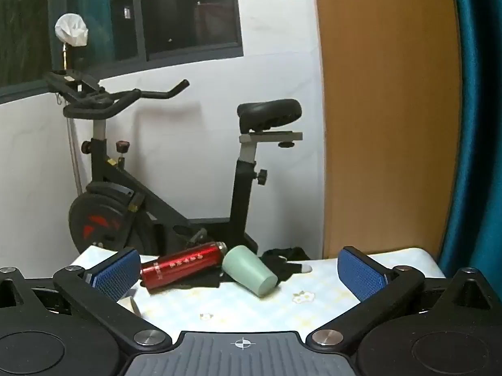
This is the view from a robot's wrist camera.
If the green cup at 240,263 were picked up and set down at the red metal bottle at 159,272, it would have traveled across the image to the left.
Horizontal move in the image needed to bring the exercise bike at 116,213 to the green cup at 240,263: right.
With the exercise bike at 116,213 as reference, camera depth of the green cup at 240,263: closer.
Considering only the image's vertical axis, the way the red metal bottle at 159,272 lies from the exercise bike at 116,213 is down.
